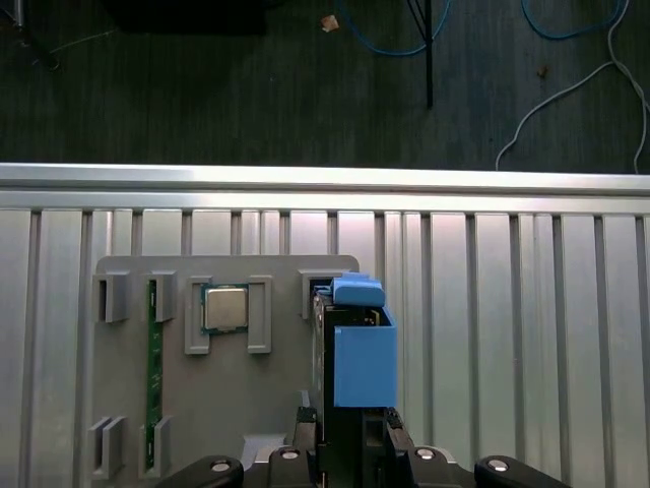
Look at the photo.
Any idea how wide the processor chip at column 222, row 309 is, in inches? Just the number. 1.2
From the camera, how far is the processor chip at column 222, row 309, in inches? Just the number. 12.0
